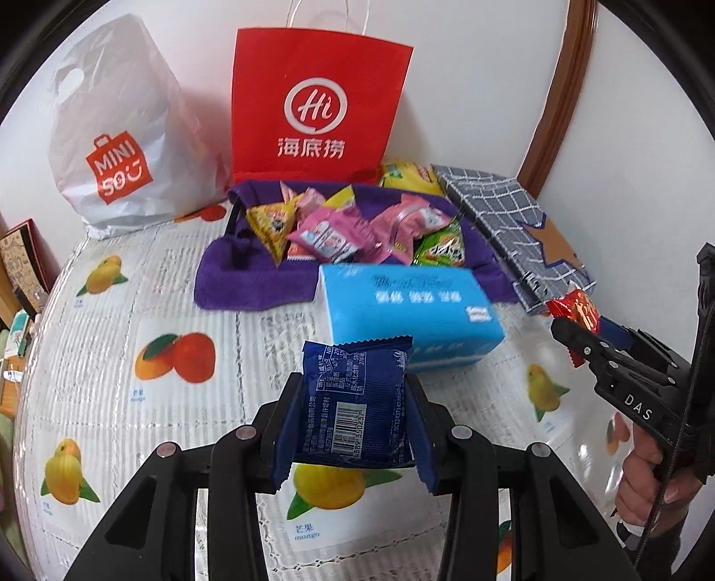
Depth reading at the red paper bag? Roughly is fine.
About 11 inches
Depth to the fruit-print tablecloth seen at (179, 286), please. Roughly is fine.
About 10 inches
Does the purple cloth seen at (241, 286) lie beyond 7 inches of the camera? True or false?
True
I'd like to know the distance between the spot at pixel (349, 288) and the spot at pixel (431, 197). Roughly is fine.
About 12 inches
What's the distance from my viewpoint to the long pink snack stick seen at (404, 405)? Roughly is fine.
Not in frame
